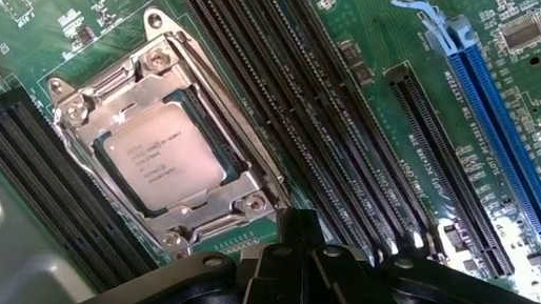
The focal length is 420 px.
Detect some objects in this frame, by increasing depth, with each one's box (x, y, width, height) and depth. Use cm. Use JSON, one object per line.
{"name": "black memory slot", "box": [386, 65, 128, 213], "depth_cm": 14.3}
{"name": "silver CPU processor", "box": [48, 8, 240, 250], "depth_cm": 16.2}

